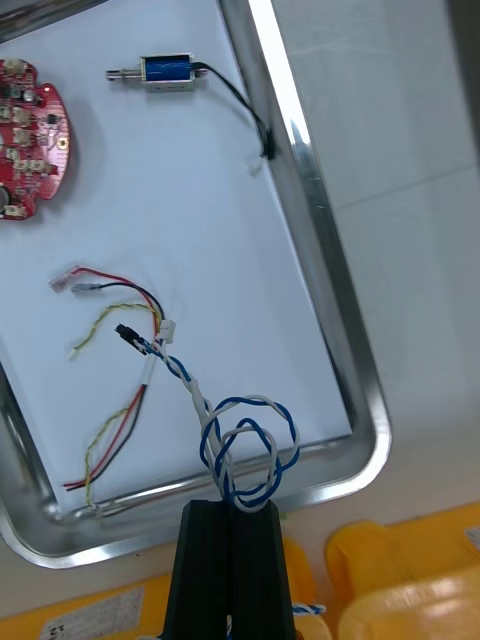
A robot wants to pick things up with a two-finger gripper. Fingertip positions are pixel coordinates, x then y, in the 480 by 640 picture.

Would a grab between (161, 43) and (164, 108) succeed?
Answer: Yes

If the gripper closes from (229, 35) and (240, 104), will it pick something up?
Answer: No

